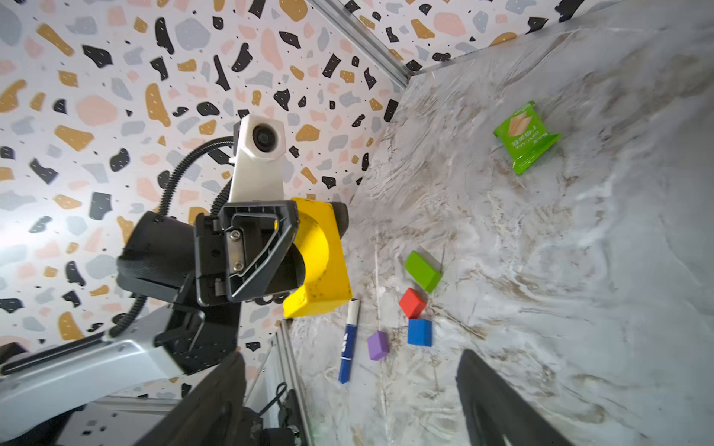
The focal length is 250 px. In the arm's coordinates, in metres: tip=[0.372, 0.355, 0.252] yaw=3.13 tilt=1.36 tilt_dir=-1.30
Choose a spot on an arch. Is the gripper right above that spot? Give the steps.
Arch: at (328, 266)
Going straight down, the gripper lands at: (574, 416)
Error right in the image: about -0.019 m
Error up in the image: about 0.050 m
Image right, in the arm's axes = (cos(yaw), sin(yaw)) = (cos(3.13), sin(3.13)) = (-1.000, 0.012)
Image up, in the arm's axes = (-sin(yaw), cos(yaw)) = (-0.012, -1.000)
Move = error right * image right + error up * image up = -0.019 * (-1.000, 0.012) + 0.050 * (-0.012, -1.000) = (0.018, -0.050) m
Goal = tip + move = (0.372, 0.355) + (0.018, -0.050) = (0.390, 0.305) m
Length of the move = sqrt(0.018^2 + (-0.050)^2) = 0.053 m
Lined up (within 0.02 m)? 0.053 >= 0.02, so no
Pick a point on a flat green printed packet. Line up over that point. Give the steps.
Flat green printed packet: at (526, 135)
Going straight down, the gripper lands at: (574, 416)
Error right in the image: about 0.093 m (measured in the arm's xy plane; from this camera angle, the point appears left of the landing spot)
Error up in the image: about 0.247 m
Image right, in the arm's axes = (cos(yaw), sin(yaw)) = (cos(3.13), sin(3.13)) = (-1.000, 0.012)
Image up, in the arm's axes = (-sin(yaw), cos(yaw)) = (-0.012, -1.000)
Move = error right * image right + error up * image up = 0.093 * (-1.000, 0.012) + 0.247 * (-0.012, -1.000) = (-0.096, -0.246) m
Goal = tip + move = (0.372, 0.355) + (-0.096, -0.246) = (0.276, 0.109) m
Length of the move = sqrt((-0.096)^2 + (-0.246)^2) = 0.264 m
Lined up before moving (within 0.02 m)? 0.264 >= 0.02, so no
